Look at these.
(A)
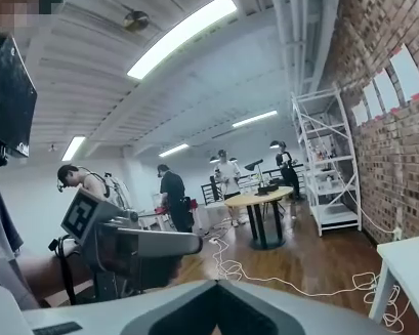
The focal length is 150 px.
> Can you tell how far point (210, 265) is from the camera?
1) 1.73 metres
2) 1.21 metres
1
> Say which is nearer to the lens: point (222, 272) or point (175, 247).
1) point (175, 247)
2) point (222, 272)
1
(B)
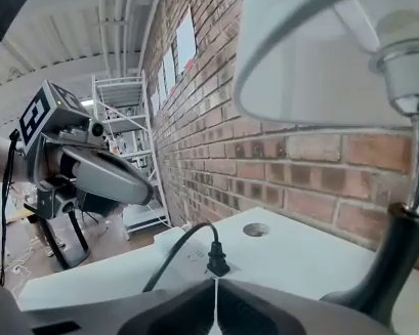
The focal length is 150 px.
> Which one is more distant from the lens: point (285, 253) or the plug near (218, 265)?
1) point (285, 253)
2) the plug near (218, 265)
1
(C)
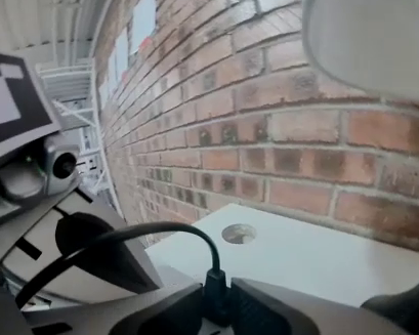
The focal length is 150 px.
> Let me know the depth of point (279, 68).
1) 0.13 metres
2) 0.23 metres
2
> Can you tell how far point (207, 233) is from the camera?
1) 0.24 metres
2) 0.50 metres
1
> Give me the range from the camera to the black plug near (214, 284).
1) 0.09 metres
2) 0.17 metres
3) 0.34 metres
1
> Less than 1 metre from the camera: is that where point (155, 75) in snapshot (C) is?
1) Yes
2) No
1
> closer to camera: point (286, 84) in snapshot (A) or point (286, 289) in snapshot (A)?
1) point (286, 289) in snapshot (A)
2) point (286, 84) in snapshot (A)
1
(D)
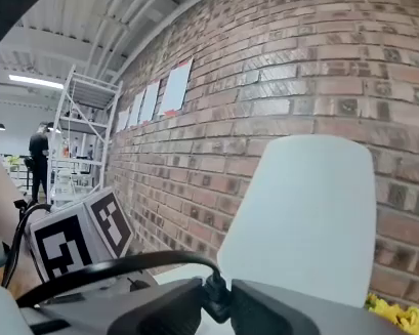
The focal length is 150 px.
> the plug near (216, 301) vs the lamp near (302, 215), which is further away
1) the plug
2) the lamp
2
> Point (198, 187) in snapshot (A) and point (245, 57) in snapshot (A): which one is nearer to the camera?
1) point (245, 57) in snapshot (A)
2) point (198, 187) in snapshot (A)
1
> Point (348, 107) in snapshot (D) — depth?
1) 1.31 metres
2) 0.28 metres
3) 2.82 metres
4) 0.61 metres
2
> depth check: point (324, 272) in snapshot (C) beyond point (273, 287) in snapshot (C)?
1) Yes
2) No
1
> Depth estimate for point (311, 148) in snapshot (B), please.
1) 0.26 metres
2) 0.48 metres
1
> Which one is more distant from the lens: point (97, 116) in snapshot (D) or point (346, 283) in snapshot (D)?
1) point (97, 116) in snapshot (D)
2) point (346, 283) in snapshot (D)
1
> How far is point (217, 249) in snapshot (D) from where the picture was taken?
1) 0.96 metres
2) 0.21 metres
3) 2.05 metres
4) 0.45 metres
4
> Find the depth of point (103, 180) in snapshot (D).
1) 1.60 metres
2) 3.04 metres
1
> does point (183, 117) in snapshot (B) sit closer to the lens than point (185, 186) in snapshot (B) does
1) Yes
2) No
1
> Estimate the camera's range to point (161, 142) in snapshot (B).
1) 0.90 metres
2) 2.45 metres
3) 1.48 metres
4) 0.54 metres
3
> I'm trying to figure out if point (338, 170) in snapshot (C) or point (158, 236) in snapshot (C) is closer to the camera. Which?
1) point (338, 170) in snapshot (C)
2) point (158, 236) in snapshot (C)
1
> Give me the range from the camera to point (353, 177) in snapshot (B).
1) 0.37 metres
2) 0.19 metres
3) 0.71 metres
2
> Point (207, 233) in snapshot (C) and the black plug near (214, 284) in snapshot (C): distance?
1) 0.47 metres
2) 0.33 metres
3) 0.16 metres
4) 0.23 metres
3
